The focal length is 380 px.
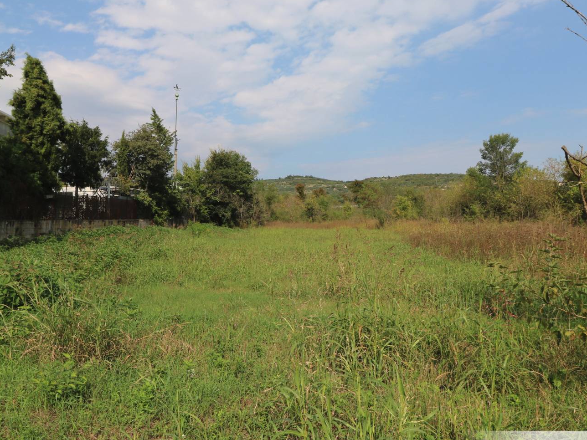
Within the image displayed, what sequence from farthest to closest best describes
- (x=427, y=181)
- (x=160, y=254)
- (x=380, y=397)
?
(x=427, y=181), (x=160, y=254), (x=380, y=397)

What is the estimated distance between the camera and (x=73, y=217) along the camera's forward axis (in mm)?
14406

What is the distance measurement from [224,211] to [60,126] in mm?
10576

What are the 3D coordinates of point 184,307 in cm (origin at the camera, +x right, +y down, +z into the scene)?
(-151, 121, 517)

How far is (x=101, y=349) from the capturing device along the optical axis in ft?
11.1

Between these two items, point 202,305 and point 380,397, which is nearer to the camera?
point 380,397

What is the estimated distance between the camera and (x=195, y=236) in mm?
15944

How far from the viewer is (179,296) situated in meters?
5.87

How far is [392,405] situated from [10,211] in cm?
1271

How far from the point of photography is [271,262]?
883 centimetres

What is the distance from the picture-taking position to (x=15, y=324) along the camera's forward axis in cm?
373

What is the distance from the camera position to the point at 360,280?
19.0ft

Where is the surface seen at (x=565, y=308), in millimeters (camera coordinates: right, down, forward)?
(2303, 747, 3429)

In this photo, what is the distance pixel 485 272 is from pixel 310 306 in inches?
134

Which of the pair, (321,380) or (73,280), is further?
(73,280)

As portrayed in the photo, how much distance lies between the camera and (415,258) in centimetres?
876

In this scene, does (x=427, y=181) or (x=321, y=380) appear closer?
(x=321, y=380)

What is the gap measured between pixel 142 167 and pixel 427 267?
52.3ft

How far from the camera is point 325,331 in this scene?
3814 millimetres

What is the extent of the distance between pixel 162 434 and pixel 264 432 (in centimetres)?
64

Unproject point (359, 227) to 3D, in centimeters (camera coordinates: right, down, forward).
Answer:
(400, 44, 2369)

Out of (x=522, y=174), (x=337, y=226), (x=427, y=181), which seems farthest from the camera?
(x=427, y=181)

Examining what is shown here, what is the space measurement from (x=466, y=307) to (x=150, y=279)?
5.23 metres
